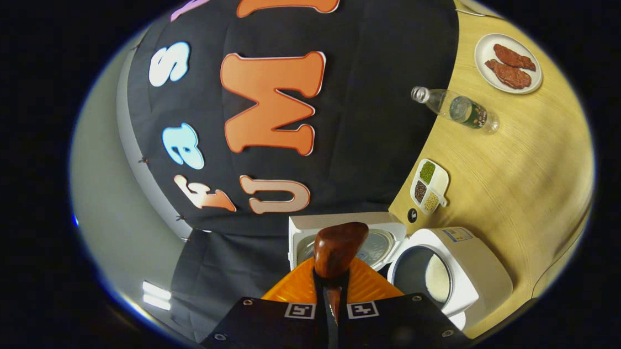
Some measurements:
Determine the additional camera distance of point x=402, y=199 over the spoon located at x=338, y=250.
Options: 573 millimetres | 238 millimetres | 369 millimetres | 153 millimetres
573 millimetres
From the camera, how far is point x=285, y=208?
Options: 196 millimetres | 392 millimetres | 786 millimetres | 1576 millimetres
786 millimetres
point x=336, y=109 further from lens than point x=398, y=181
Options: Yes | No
No
